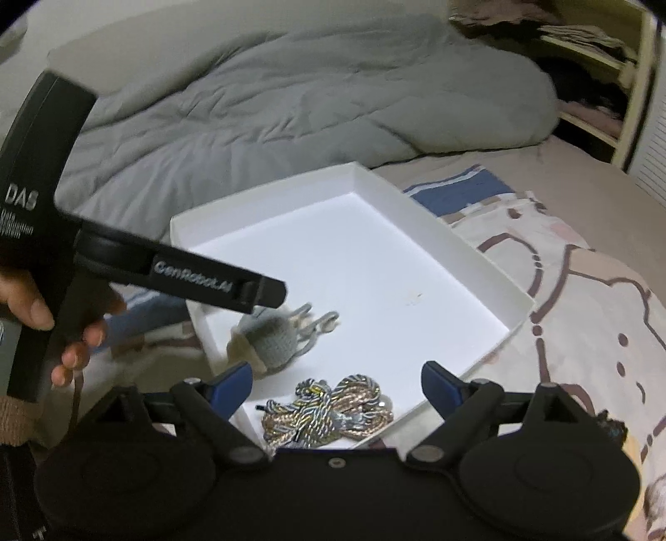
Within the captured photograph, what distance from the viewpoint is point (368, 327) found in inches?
11.06

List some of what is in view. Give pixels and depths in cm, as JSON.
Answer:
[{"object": "pouch", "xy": [274, 337], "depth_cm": 22.7}]

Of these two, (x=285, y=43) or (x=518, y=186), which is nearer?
(x=518, y=186)

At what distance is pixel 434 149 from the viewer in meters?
0.553

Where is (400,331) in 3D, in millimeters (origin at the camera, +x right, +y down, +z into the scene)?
(55, 38, 279)

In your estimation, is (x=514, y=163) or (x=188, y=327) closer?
(x=188, y=327)

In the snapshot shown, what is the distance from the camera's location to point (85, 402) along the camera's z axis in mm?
198

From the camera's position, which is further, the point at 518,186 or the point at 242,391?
the point at 518,186

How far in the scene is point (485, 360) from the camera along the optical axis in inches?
10.20

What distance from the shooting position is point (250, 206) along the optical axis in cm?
37.1

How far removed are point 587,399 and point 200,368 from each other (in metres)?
0.362

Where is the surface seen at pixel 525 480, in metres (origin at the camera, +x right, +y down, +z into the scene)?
(0.034, 0.035, 0.042)

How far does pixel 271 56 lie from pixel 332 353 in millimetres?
655

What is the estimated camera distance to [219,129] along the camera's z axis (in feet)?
1.378

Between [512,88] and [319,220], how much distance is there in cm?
71.4

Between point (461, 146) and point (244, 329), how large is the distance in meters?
0.581

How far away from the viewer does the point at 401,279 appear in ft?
1.062

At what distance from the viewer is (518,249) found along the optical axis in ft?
1.186
